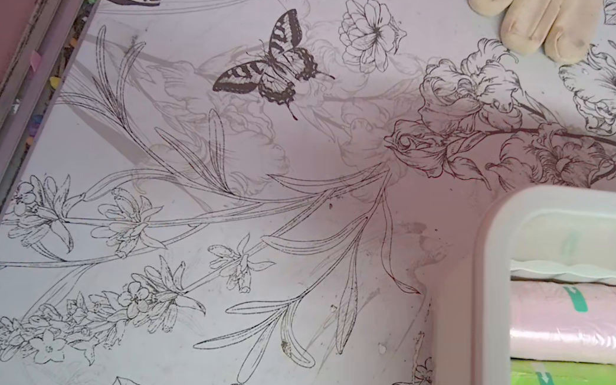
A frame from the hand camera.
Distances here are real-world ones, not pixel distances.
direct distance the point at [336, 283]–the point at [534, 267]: 0.13 meters
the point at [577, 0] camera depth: 0.33 meters
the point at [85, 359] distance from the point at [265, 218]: 0.14 meters
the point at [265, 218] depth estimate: 0.30 meters
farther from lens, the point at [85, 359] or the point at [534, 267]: the point at [85, 359]
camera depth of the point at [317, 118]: 0.32 meters
